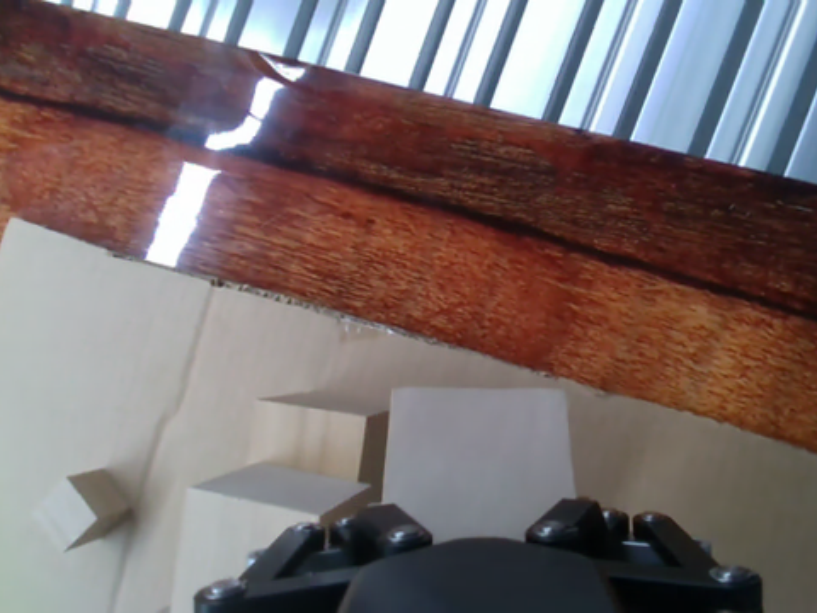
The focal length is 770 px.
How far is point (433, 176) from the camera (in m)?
0.432
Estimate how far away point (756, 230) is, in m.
0.395
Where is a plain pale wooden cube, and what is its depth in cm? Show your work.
Location: (84, 509)
Endpoints: (61, 481), (101, 535)
Apparent span = √((101 - 61)² + (535 - 481)²) = 67 px
Actual span ≈ 3.9 cm
Depth = focal length × actual span / apparent span = 770 × 3.9 / 67 = 44.8 cm
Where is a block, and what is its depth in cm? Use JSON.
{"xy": [251, 503], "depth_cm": 30.9}
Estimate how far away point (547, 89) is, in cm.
42.2
